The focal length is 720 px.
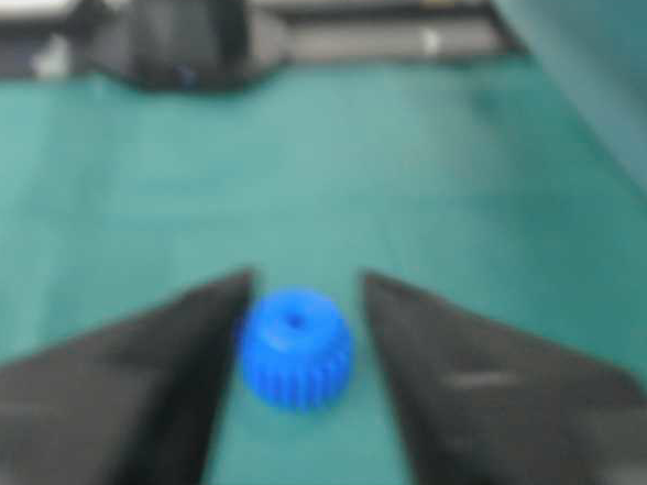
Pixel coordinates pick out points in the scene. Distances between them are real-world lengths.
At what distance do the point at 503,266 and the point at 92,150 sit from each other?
362 mm

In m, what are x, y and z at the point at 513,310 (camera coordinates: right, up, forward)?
(0.127, -0.046, 0.479)

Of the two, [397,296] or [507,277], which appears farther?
[507,277]

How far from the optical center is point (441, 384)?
0.12 meters

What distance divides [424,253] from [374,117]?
0.664ft

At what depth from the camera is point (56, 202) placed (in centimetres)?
56.3

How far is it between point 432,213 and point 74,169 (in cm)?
30.0

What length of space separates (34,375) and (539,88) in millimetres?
712

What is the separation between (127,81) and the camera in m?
0.70

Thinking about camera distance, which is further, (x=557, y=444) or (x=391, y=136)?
(x=391, y=136)

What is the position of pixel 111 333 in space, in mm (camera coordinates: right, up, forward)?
(-33, -14, 109)

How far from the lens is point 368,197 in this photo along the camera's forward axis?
1.902ft

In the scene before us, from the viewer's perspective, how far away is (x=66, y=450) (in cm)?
7.8

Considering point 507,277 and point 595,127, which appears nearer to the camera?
point 507,277

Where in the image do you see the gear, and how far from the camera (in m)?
(294, 349), 0.388 m

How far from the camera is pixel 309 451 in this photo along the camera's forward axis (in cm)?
38.7

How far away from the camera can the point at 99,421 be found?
0.272 feet

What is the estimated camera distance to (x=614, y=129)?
616 millimetres
